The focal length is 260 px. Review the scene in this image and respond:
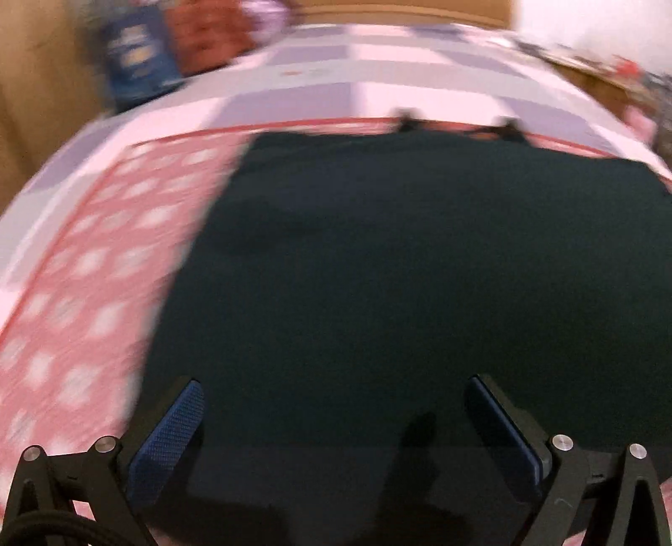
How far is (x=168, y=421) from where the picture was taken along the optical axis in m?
0.070

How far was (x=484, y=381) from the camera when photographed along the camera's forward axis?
8.9 cm

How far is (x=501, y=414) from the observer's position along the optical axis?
0.070 meters

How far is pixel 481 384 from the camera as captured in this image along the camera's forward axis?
88mm

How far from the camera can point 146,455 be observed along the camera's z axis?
0.051m

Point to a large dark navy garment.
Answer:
(399, 273)

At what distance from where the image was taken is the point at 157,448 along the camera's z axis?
0.058m

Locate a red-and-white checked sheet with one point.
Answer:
(84, 273)

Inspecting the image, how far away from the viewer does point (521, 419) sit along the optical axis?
63 mm
